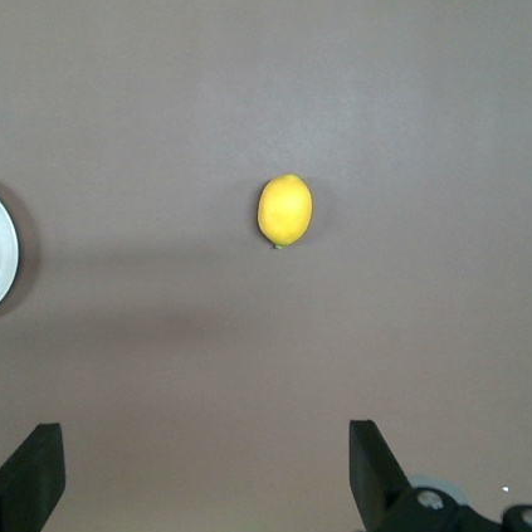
How far in front of the tool tip does the lemon sit along the approach axis, ignoring sideways offset, in millimeters?
Answer:
414 millimeters.
Should the TCP slide left or right to align with the lemon?
Answer:
Right.
